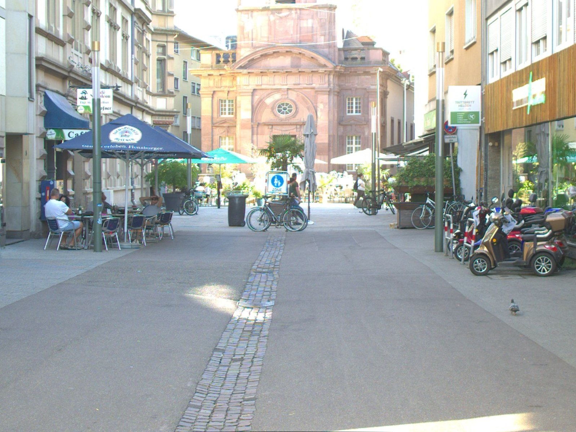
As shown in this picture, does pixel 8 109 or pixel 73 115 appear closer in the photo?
pixel 8 109

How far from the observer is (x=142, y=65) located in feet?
163

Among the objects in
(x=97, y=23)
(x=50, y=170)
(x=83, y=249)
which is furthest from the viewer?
(x=97, y=23)

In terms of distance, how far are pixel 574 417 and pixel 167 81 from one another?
165 feet

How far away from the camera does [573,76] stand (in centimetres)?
2199

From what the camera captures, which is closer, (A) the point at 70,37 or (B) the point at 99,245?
(B) the point at 99,245

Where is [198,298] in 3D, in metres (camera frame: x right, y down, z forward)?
(-1.22, 1.12, 16.83)

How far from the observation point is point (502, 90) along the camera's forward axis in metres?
30.2

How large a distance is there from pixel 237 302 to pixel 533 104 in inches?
450

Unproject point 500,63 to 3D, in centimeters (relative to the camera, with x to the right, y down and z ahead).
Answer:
(534, -381, 3099)

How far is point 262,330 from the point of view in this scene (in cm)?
1388

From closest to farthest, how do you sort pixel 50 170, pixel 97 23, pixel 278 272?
pixel 278 272 < pixel 50 170 < pixel 97 23

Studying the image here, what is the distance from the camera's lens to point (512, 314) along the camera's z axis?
14.8 meters

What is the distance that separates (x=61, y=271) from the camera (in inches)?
819

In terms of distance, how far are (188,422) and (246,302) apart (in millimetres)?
8943

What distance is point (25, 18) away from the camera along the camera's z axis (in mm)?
28097

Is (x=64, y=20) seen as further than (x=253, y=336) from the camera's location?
Yes

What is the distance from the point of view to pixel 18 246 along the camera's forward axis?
2729 centimetres

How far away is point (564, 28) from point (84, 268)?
9.89m

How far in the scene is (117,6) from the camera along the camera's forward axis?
42.9 meters

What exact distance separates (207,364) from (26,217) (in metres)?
20.0

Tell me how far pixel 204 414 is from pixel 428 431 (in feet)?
5.35

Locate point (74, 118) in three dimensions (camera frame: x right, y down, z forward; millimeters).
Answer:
(-5558, -2502, 32010)
